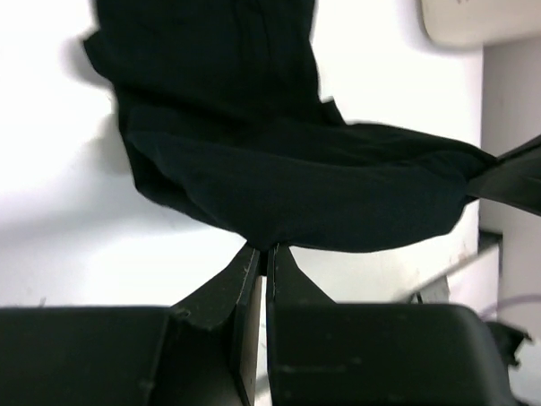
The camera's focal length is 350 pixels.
**Question:** Need depth of point <62, 72> from the camera.
**Answer:** about 26.7 centimetres

**Question:** Identify the one closer to the camera: point <227, 123> or point <47, 273>.
**Answer:** point <47, 273>

**Question:** Compute the depth of point <439, 61> in camera coordinates.
**Answer:** about 53.5 centimetres

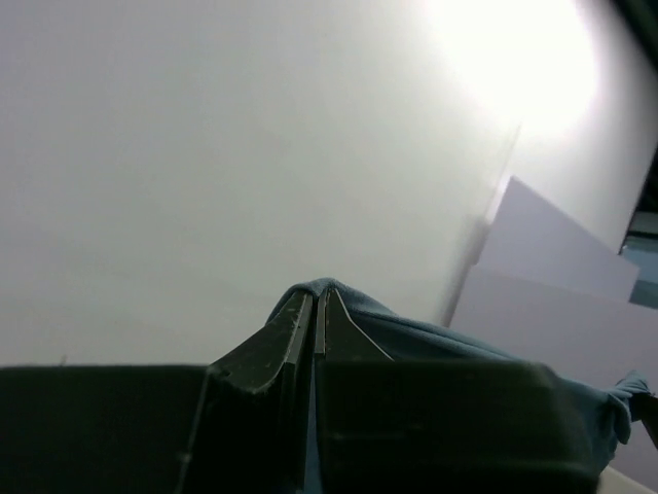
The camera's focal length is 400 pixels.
**Question:** Need depth of point <547, 59> from the camera.
**Answer:** about 135.0 centimetres

**Question:** Identify the one closer to the camera: point <178, 213> or point <451, 275>.
**Answer:** point <178, 213>

**Question:** Compute the depth of point <606, 233> in camera coordinates.
**Answer:** about 188.0 centimetres

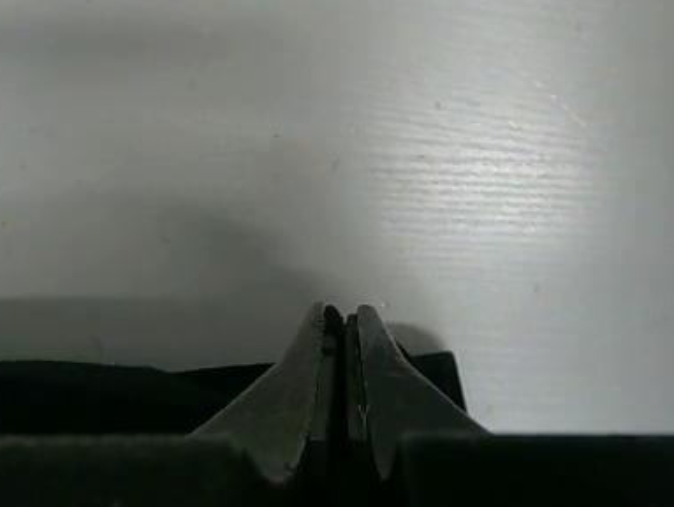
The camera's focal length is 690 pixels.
**Question:** Need depth of point <465, 166> from the camera.
**Answer:** about 21.3 centimetres

**Question:** Identify the one closer to the camera: point <629, 143> or point <23, 504>.
**Answer:** point <23, 504>

**Question:** Compute the depth of point <222, 323> in camera coordinates.
**Answer:** about 21.9 centimetres

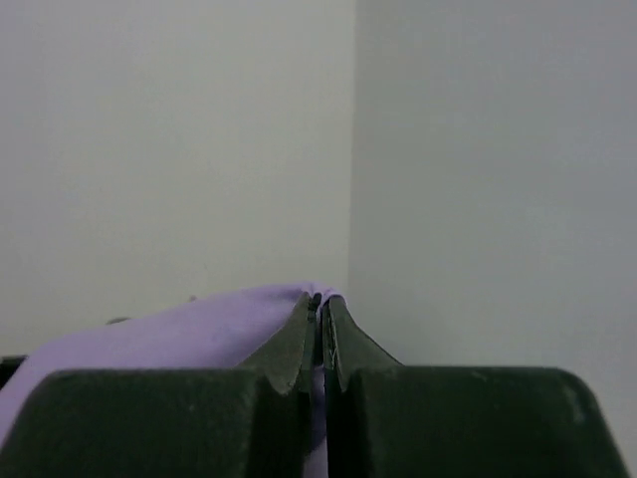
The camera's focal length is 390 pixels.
**Question:** Need depth of point <594, 354> from the camera.
**Answer:** about 51.6 centimetres

**Question:** Identify the one closer to the camera: point <173, 19> or point <315, 76>.
**Answer:** point <173, 19>

**Question:** Compute the depth of point <411, 124> in camera coordinates.
**Answer:** about 76.2 centimetres

